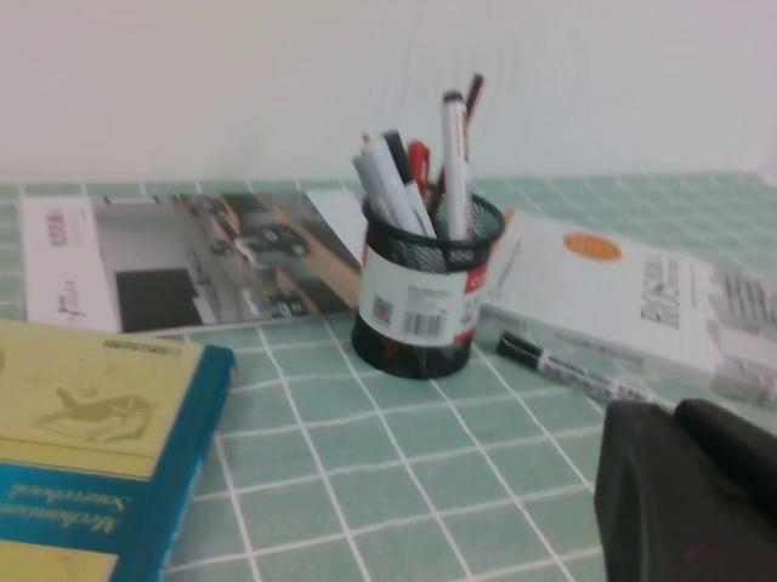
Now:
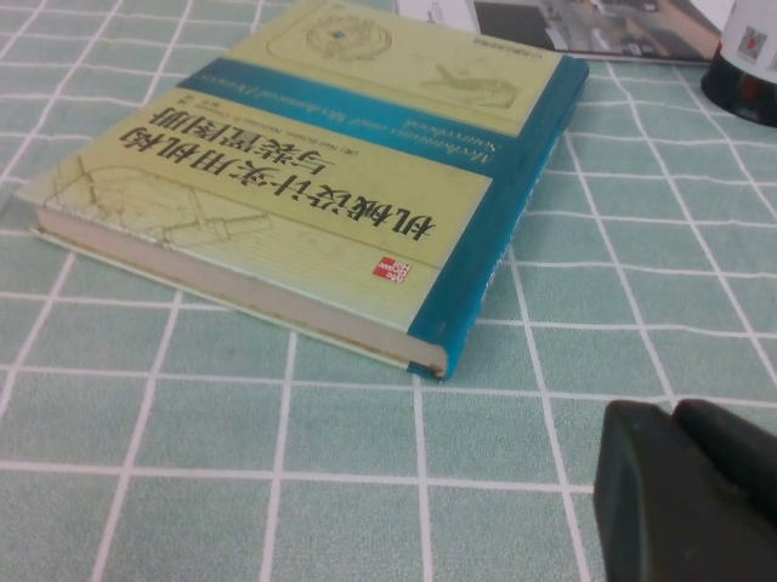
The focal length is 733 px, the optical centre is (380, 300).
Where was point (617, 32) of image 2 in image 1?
[267, 289]
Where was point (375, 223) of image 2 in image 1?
out of view
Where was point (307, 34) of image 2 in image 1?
out of view
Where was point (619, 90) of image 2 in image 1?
[272, 364]
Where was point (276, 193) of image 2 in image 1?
out of view
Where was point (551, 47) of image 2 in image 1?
[198, 325]
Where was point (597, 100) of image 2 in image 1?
[249, 382]
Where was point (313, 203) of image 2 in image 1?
out of view
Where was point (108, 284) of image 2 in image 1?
out of view
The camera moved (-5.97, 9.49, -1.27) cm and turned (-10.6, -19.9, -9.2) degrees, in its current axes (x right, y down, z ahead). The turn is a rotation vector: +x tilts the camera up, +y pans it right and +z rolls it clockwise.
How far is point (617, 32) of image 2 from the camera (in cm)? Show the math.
Match in image 1: (267, 289)
Lens distortion: small
With the camera's turn undone = (267, 289) rotated by (10.6, 19.9, 9.2) degrees = (539, 152)
Parallax in y = 152 − 32 = 120 px
Pixels from centre = 152 − 300 = -148 px
Depth = (focal length × move down − pixels from centre × move ahead) / parallax = (733 × 9.49 − (-148) × (-1.27)) / 120 = (6956.17 − 187.96) / 120 = 6768.21 / 120 = 56.4 cm
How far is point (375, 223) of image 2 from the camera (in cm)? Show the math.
Match in image 1: out of view, so can't triangulate
Depth by eye ≈ 31.6 cm
